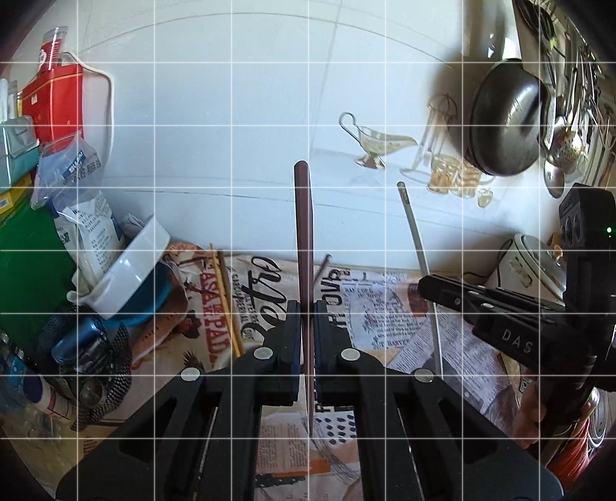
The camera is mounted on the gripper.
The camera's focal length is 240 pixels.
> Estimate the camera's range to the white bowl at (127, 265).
I'd estimate 23.1 cm.
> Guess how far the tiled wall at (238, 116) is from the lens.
The tiled wall at (238, 116) sits about 28.8 cm away.
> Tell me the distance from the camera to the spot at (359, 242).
Close to 44.7 cm.
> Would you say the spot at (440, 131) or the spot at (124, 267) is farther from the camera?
The spot at (440, 131), I'd say.
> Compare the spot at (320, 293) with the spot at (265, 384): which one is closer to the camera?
The nearer one is the spot at (265, 384).
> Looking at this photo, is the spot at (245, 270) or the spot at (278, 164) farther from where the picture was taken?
My answer is the spot at (245, 270).
